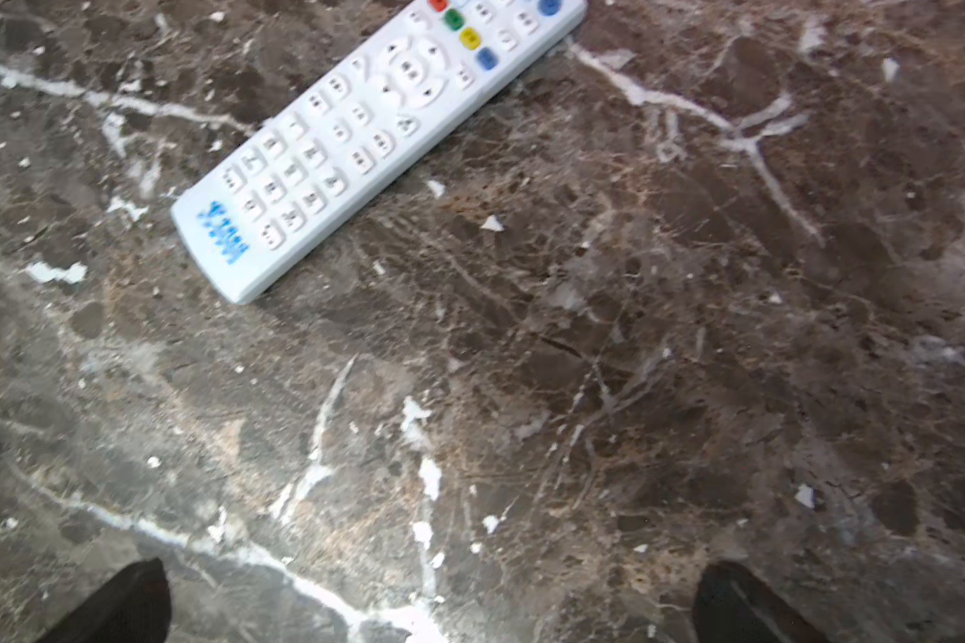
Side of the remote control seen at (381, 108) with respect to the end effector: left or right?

left

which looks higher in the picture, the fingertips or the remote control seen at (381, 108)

the remote control seen at (381, 108)

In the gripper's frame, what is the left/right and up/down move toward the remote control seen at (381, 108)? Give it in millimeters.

16 millimeters left, 52 millimeters up

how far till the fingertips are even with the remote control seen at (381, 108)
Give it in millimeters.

roughly 160 millimeters

